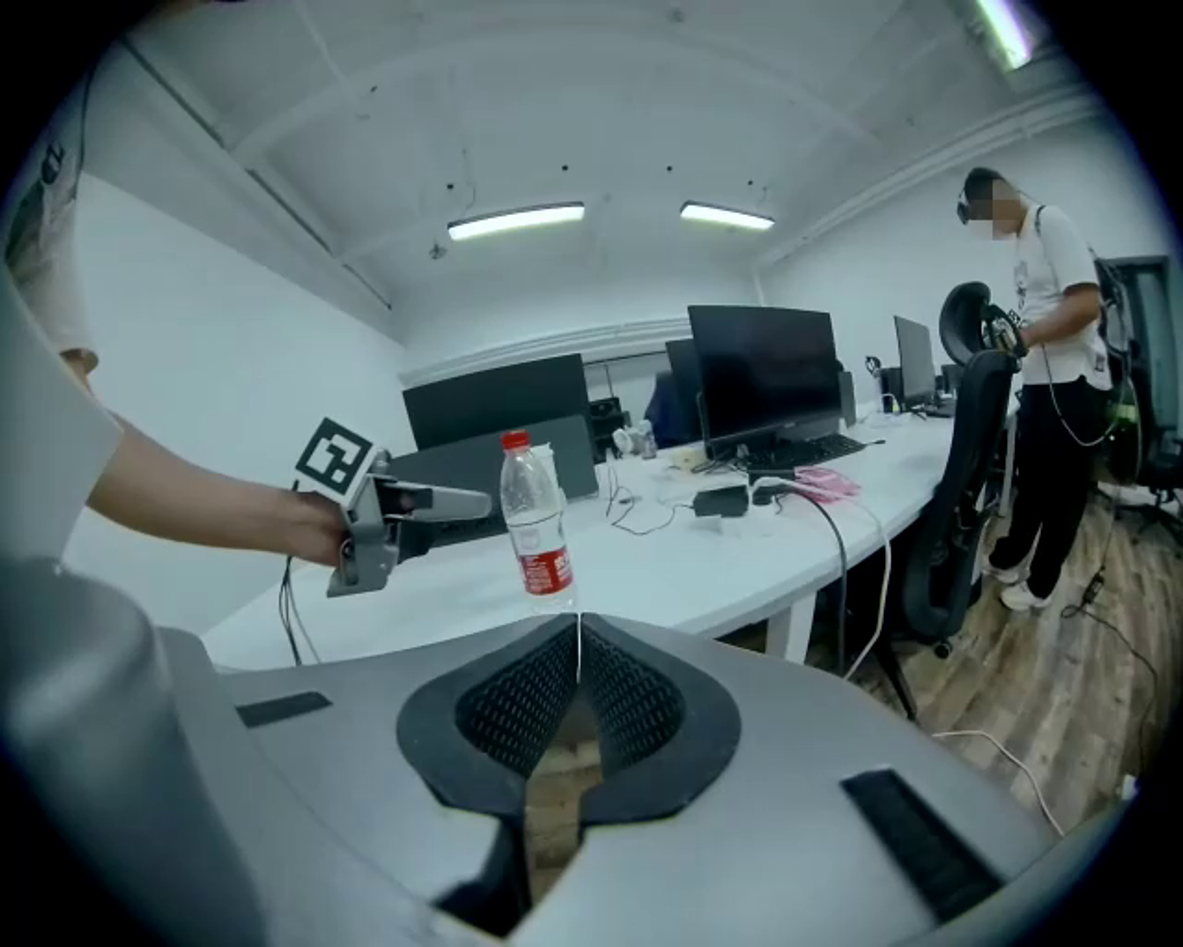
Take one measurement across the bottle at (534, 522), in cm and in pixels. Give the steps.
Actual size ≈ 5.7 cm
Opposite edges: (510, 526), (561, 518)
Apparent size = √((561 - 510)² + (526 - 518)²) = 52 px
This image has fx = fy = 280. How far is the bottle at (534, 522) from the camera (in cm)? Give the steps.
Depth = focal length · actual size / apparent size = 280 · 5.7 / 52 = 30.7 cm
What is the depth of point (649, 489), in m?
0.808
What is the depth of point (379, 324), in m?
2.507
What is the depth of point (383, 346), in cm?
255.1
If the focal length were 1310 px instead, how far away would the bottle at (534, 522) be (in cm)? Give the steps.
Depth = focal length · actual size / apparent size = 1310 · 5.7 / 52 = 143.6 cm
